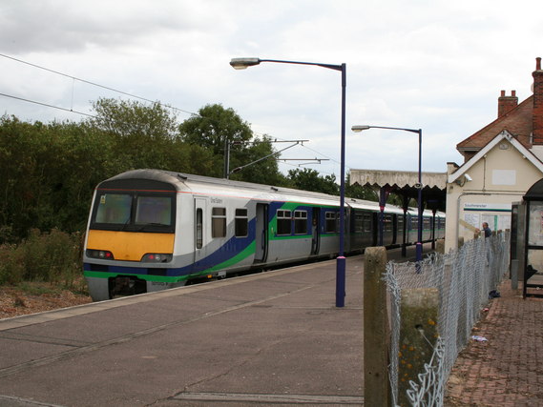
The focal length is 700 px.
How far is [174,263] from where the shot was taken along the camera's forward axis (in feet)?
49.8

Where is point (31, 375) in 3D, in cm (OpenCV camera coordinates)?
(-263, 188, 757)

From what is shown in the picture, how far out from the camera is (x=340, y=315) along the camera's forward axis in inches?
485

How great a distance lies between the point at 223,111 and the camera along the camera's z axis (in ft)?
256

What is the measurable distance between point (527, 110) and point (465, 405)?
39.3 m

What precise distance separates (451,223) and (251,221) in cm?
1198

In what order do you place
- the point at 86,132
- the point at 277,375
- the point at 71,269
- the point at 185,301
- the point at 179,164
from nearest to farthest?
the point at 277,375 → the point at 185,301 → the point at 71,269 → the point at 86,132 → the point at 179,164

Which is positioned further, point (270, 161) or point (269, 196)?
point (270, 161)

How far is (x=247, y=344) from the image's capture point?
31.3 ft

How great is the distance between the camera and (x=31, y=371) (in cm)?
774

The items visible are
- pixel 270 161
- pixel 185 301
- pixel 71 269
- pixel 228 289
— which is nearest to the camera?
pixel 185 301

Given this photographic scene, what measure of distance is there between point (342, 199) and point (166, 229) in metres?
3.88

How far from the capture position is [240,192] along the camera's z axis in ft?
64.1

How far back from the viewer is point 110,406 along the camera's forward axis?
6.50 m

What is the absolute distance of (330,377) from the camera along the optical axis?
7.57 metres

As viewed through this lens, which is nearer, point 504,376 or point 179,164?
point 504,376

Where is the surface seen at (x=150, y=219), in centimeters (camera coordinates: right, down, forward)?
(-268, 36, 1538)

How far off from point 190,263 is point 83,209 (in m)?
15.1

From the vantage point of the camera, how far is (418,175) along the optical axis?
31.4 metres

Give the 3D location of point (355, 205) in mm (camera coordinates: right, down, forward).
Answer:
(4056, 92, 33762)

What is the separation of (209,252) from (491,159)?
1600 centimetres

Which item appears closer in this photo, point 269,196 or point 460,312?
point 460,312

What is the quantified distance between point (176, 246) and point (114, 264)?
141cm
